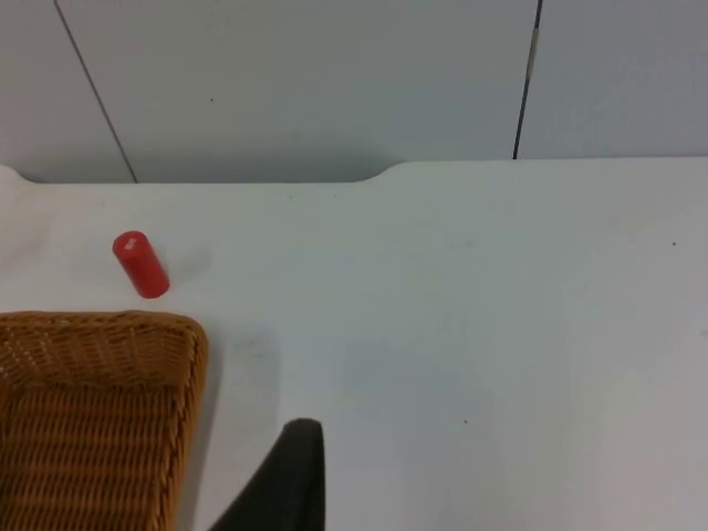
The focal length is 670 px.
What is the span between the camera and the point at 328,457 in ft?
1.633

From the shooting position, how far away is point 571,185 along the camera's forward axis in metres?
0.663

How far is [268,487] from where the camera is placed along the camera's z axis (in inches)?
3.50

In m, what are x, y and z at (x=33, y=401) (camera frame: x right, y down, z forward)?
(-0.253, 0.092, 0.540)

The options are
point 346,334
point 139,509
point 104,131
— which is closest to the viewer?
point 139,509

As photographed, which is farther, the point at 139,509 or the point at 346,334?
the point at 346,334

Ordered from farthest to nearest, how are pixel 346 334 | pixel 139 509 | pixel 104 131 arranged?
pixel 104 131 > pixel 346 334 > pixel 139 509

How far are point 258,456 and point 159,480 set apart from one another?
0.269 feet

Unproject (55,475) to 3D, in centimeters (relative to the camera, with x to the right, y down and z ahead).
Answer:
(-21.8, 14.0, 49.9)

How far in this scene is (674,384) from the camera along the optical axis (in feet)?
1.693

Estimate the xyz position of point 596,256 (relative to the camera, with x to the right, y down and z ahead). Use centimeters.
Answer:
(21.6, -2.5, 60.2)

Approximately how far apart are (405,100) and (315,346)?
0.252 metres

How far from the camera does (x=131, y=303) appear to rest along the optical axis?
605 mm

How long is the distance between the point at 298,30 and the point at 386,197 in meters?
0.177

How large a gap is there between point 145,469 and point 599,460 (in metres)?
0.328

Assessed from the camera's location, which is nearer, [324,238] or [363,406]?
[363,406]

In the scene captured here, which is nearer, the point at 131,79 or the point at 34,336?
the point at 34,336

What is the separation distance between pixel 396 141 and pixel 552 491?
0.370 meters

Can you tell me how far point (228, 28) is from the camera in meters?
0.585

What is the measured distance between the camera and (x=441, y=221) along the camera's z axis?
0.643 metres

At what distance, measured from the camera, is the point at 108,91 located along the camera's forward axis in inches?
25.51

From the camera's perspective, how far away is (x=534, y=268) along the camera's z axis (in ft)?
1.963

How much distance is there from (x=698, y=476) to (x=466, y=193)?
1.059ft
